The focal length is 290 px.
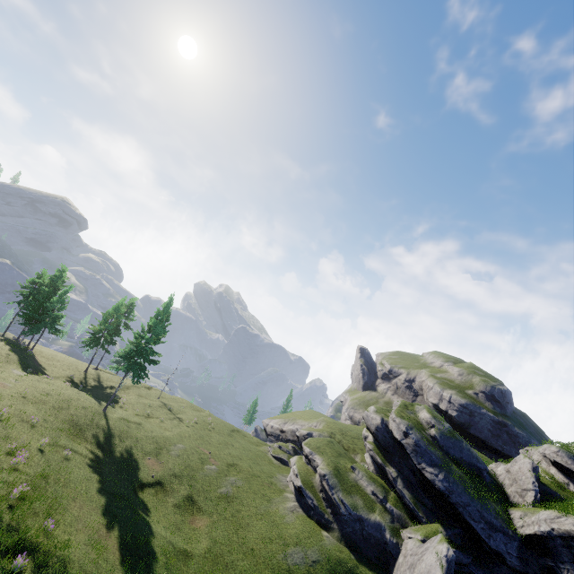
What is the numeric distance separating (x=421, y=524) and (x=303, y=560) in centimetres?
1291

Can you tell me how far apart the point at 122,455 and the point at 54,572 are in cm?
1477

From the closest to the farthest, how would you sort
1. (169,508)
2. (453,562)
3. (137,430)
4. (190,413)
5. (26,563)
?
(26,563)
(453,562)
(169,508)
(137,430)
(190,413)

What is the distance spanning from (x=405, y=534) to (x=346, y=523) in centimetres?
560

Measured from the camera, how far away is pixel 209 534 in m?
24.7

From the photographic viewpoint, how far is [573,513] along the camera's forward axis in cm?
2259

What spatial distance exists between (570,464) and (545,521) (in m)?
10.3

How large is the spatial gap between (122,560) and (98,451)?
10.9m

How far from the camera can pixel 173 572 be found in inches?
779

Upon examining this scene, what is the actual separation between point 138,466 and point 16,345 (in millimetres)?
25607

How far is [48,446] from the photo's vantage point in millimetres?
22750

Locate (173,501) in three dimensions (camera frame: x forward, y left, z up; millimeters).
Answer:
(26516, 10482, -19845)

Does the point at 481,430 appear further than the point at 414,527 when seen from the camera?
Yes

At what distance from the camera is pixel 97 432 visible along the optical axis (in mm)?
28859

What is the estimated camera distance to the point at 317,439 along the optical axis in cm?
3966

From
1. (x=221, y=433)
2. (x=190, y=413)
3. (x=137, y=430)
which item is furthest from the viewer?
(x=190, y=413)

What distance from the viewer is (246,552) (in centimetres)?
2441

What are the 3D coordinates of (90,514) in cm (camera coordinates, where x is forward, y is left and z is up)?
(1975, 1355, -1565)

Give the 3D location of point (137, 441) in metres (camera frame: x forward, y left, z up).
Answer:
(31.25, 16.26, -16.85)

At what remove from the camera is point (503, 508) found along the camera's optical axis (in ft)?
88.9

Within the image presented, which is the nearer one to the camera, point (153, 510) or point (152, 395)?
point (153, 510)

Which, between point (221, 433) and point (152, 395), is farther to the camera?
point (152, 395)

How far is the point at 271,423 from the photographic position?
5666 cm
